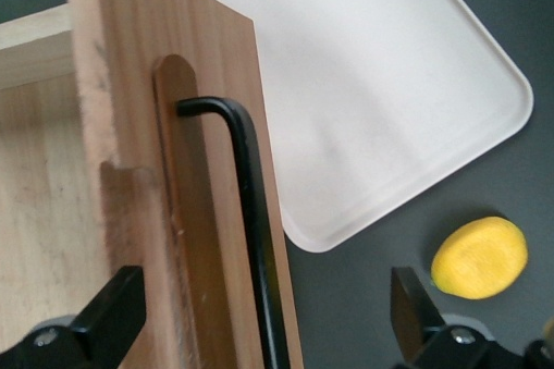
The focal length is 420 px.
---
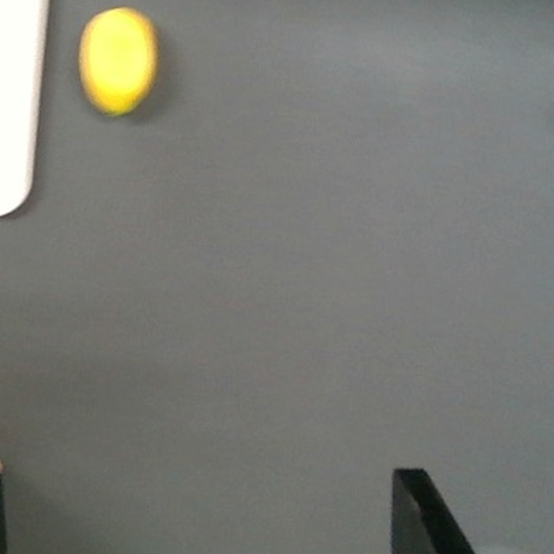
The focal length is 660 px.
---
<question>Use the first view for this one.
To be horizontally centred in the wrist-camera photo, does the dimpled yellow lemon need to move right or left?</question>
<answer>left</answer>
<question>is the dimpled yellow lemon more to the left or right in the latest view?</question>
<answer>left</answer>
